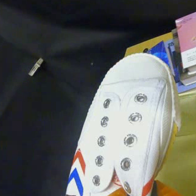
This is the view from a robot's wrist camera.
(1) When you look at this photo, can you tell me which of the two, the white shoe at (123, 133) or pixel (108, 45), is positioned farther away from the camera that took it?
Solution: pixel (108, 45)
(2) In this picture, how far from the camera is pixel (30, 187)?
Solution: 30.6 in
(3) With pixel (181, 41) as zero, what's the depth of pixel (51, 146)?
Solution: 17.0 in
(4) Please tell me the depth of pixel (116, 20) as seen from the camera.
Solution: 30.4 in
